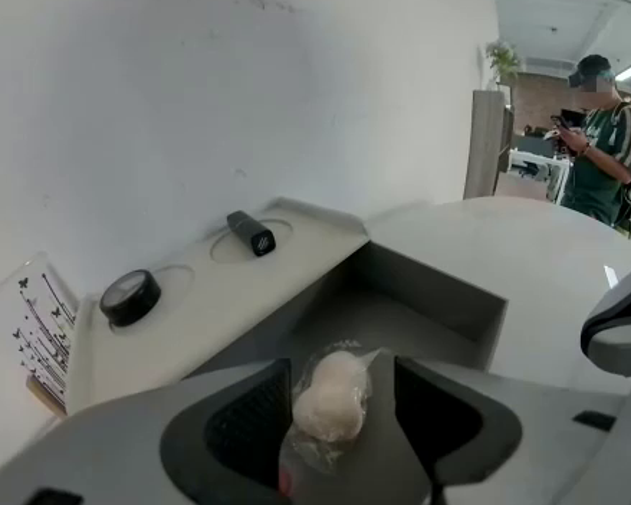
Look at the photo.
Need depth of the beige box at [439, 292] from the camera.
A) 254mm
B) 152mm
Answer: B)
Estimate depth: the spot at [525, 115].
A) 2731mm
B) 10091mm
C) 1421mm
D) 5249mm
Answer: A)
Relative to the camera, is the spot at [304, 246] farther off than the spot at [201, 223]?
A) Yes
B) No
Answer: B)
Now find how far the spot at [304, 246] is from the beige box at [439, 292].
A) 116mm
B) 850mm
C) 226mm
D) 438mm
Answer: A)
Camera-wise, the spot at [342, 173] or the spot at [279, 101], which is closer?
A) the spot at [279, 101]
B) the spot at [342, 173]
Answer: A)
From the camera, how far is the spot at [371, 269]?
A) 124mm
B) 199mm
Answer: B)
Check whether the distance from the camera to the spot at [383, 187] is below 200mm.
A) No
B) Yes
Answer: A)
